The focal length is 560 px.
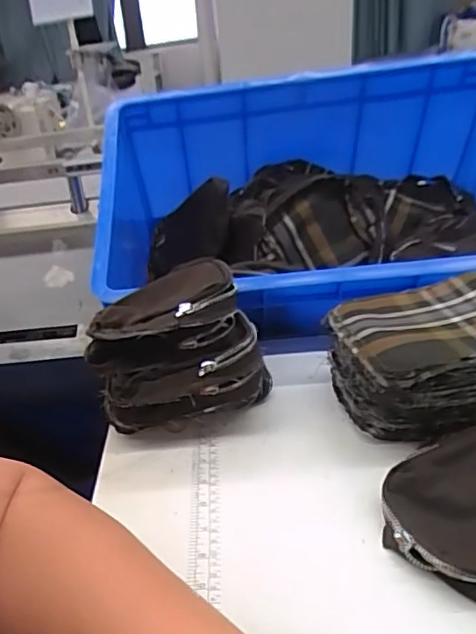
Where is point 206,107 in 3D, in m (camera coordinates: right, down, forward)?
(-0.046, -0.281, 0.827)

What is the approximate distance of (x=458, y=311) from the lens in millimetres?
495

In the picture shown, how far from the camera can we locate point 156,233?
2.966ft

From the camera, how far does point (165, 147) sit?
34.33 inches

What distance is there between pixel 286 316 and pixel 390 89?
1.332 feet

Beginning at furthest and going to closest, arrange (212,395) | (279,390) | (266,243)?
(266,243)
(279,390)
(212,395)

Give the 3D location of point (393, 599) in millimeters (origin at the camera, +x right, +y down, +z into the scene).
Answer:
(95, 171, 327)

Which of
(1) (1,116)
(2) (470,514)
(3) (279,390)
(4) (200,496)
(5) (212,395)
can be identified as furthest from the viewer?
(1) (1,116)

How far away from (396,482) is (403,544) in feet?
0.16

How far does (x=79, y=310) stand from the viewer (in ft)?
2.73

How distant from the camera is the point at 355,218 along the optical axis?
702 mm

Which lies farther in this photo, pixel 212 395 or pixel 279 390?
pixel 279 390

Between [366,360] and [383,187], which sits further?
[383,187]

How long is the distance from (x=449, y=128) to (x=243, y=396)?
0.60 meters

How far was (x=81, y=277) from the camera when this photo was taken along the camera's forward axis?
874mm

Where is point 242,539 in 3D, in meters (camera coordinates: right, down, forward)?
(0.004, 0.156, 0.377)

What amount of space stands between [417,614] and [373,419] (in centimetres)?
16.8

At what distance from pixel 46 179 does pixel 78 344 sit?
0.33 meters

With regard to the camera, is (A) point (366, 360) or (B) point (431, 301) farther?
(B) point (431, 301)

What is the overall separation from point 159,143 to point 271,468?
0.58 meters

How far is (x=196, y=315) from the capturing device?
48.2cm

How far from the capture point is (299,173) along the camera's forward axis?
874 mm

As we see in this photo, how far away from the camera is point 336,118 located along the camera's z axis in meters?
0.87
